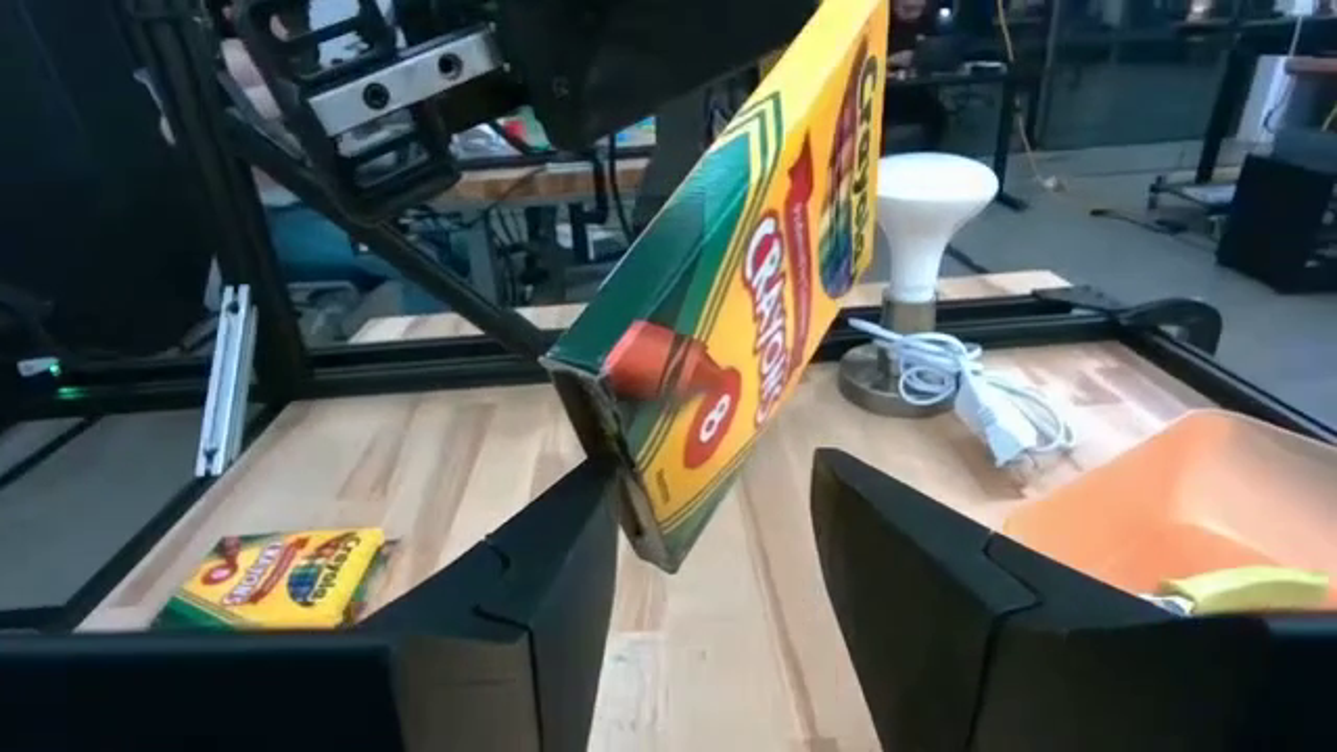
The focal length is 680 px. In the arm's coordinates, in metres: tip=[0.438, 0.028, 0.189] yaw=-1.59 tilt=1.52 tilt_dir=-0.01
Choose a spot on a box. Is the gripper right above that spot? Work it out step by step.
Box: pixel (679, 356)
Spot straight below the gripper: (730, 483)
Error right in the picture ≈ -0.006 m
Error up in the picture ≈ -0.002 m
Picture right, in the arm's axes = (cos(yaw), sin(yaw)) = (cos(-1.59), sin(-1.59)) = (-0.019, -1.000)
Picture up, in the arm's axes = (-sin(yaw), cos(yaw)) = (1.000, -0.019)
Move = error right × picture right + error up × picture up = -0.006 × (-0.019, -1.000) + (-0.002) × (1.000, -0.019) = (-0.002, 0.006) m
Target = tip + move = (0.438, 0.028) + (-0.002, 0.006) = (0.436, 0.034) m
Length of the move = √((-0.002)² + 0.006²) = 0.006 m
Lined up (within 0.02 m)? 0.006 < 0.02, so yes
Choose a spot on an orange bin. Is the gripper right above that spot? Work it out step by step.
Orange bin: pixel (1214, 500)
Spot straight below the gripper: (730, 483)
Error right in the picture ≈ 0.267 m
Error up in the picture ≈ 0.212 m (as if seen from straight overhead; perspective puts the point's pixel below the landing spot)
Picture right, in the arm's axes = (cos(yaw), sin(yaw)) = (cos(-1.59), sin(-1.59)) = (-0.019, -1.000)
Picture up, in the arm's axes = (-sin(yaw), cos(yaw)) = (1.000, -0.019)
Move = error right × picture right + error up × picture up = 0.267 × (-0.019, -1.000) + 0.212 × (1.000, -0.019) = (0.207, -0.271) m
Target = tip + move = (0.438, 0.028) + (0.207, -0.271) = (0.645, -0.243) m
Length of the move = √(0.207² + (-0.271)²) = 0.341 m
Lined up (within 0.02 m)? 0.341 ≥ 0.02, so no
